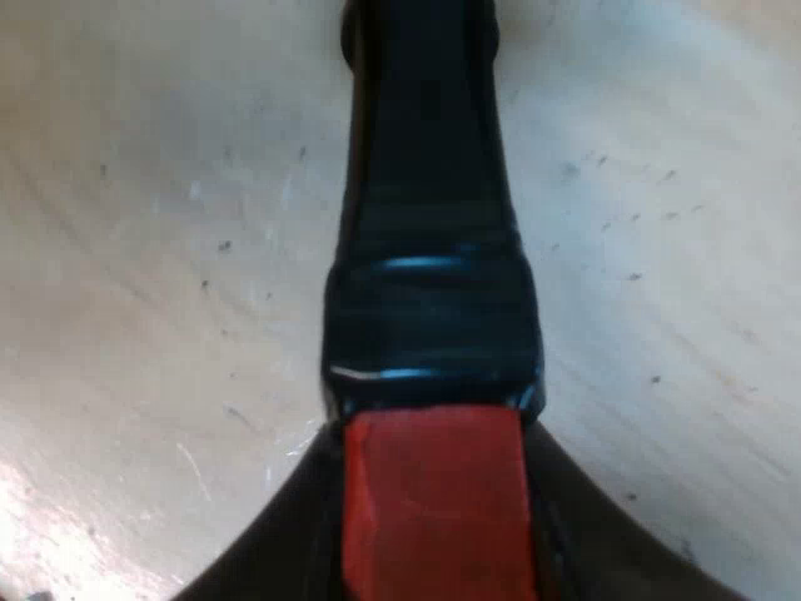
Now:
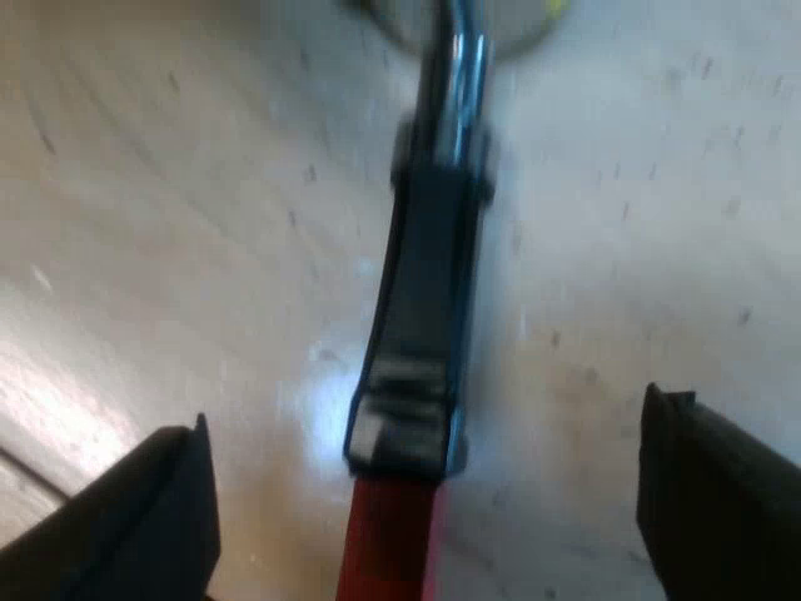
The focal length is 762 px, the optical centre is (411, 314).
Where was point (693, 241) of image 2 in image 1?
[600, 320]
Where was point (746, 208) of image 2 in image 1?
[650, 289]
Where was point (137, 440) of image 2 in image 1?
[32, 515]
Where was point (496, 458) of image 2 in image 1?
hidden
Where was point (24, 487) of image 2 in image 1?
out of view
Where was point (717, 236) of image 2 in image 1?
[624, 315]
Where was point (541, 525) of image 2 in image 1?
out of view
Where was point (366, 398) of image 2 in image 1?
moved
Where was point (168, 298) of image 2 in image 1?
[79, 372]
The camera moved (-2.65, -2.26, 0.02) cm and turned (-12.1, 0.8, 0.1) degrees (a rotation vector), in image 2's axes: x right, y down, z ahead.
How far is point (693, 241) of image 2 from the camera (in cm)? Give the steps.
In image 1: (600, 320)
Lens distortion: small
Without the rotation = (600, 320) rotated by (12.1, -0.8, -0.1) degrees = (592, 157)
Shift in x = 592 - 693 = -101 px
Pixels from centre = 592 - 411 = 181 px
Depth = (focal length * move right - pixels from centre * move ahead) / shift = (762 * (-2.65) - 181 * 0.02) / (-101) = (-2019.3 - 3.62) / (-101) = -2022.92 / (-101) = 20.0 cm
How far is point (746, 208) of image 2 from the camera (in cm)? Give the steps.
In image 1: (650, 289)
Lens distortion: small
Without the rotation = (650, 289) rotated by (12.1, -0.8, -0.1) degrees = (645, 124)
Shift in x = 645 - 746 = -101 px
Pixels from centre = 645 - 411 = 234 px
Depth = (focal length * move right - pixels from centre * move ahead) / shift = (762 * (-2.65) - 234 * 0.02) / (-101) = (-2019.3 - 4.68) / (-101) = -2023.98 / (-101) = 20.0 cm
